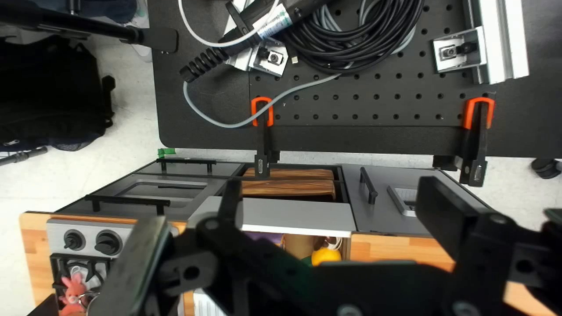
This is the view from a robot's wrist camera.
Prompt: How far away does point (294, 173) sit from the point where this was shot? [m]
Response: approximately 1.04m

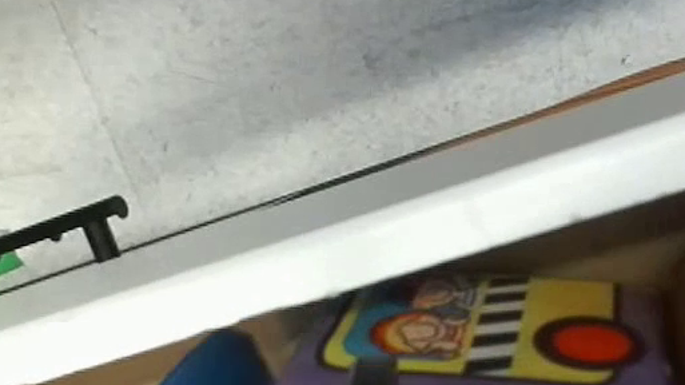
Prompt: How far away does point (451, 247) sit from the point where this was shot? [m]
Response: approximately 0.19m

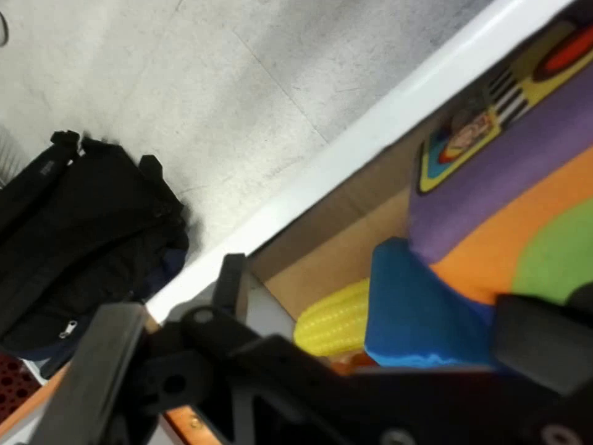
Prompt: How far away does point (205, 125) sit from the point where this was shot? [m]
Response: approximately 0.88m

